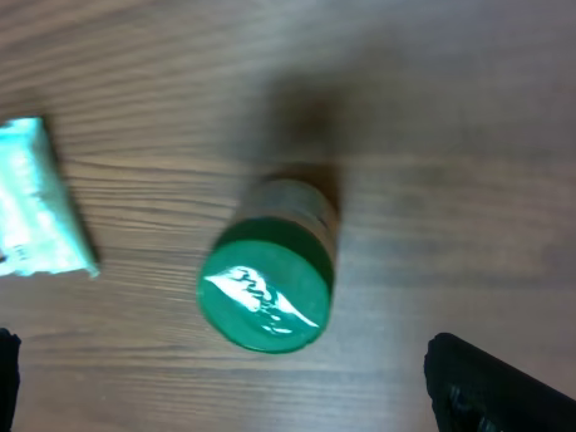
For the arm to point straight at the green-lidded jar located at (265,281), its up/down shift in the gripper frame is 0.033 m down.
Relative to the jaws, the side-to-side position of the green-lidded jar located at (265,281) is 0.014 m to the right.
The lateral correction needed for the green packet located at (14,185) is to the left.
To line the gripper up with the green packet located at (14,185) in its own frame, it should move 0.152 m to the left and 0.033 m down.
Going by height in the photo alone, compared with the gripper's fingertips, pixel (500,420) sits lower.
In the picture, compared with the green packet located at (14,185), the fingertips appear lower.
